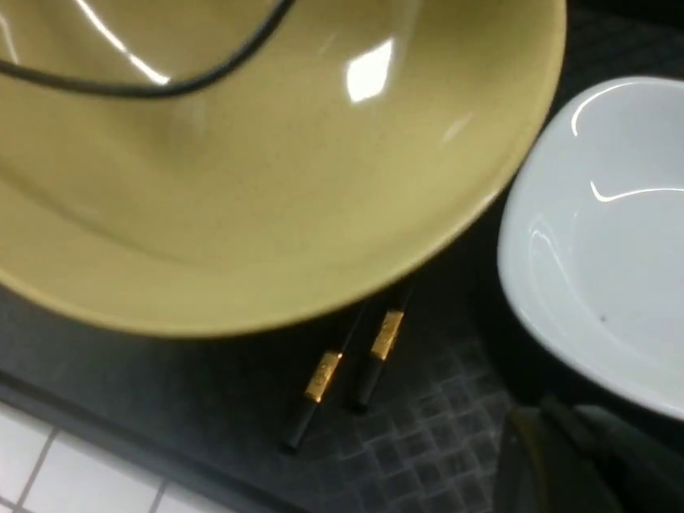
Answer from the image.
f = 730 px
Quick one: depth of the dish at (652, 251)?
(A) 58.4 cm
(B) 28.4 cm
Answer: B
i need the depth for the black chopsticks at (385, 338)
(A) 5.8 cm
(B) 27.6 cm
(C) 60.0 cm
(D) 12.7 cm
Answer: B
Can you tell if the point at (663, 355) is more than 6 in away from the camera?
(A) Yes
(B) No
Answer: A
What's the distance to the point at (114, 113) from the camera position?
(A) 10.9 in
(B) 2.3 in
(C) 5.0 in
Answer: A
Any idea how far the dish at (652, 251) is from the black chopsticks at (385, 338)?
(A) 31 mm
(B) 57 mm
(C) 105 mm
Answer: C
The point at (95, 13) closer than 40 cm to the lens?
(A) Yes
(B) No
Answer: A
